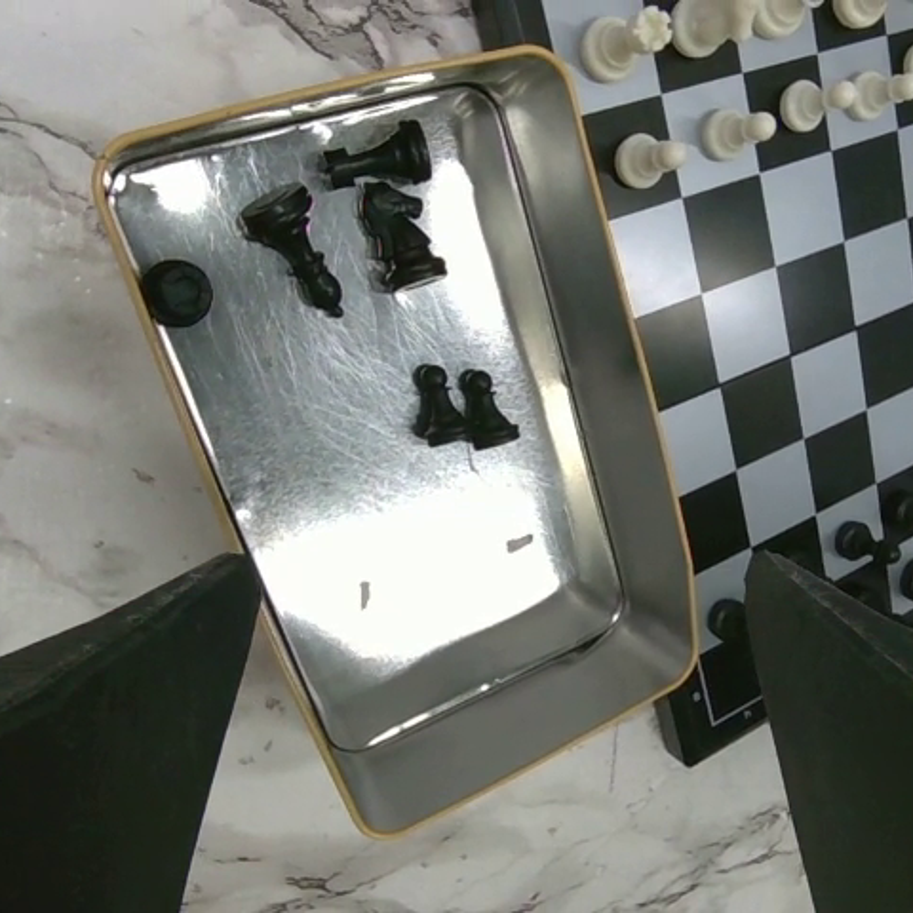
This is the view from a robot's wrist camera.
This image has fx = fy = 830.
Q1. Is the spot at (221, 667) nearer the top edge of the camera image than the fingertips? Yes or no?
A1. no

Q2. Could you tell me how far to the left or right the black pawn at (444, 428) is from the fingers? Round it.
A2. left 2 centimeters

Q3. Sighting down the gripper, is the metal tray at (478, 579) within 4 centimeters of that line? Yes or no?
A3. no

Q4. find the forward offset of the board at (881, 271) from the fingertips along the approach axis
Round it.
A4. roughly 17 centimeters

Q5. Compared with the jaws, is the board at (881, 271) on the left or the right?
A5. right

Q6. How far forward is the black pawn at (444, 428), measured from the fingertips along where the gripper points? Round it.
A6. roughly 9 centimeters

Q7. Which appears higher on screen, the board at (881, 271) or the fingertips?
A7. the board at (881, 271)

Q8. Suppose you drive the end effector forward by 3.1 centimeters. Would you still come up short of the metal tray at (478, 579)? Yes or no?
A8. yes

